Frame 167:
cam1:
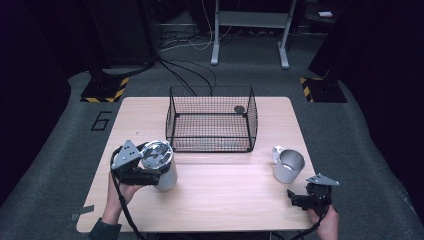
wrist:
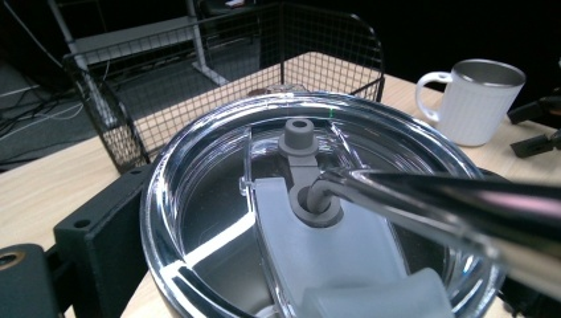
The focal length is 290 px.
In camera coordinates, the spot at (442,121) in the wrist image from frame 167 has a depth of 16.8 inches.
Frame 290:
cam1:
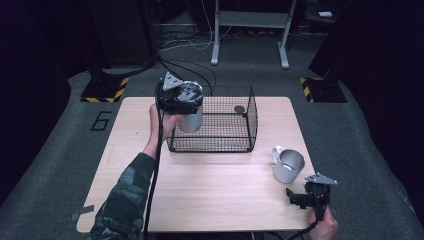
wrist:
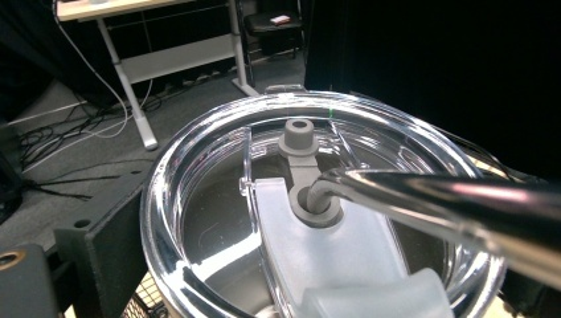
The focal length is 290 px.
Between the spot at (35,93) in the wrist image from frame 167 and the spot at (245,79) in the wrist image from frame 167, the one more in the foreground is the spot at (245,79) in the wrist image from frame 167.
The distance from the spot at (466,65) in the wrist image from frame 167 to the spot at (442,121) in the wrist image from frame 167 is 3.4 inches.
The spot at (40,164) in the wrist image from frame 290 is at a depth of 61.4 inches.
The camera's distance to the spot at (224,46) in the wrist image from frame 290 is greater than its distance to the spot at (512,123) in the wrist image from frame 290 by 39.1 inches.
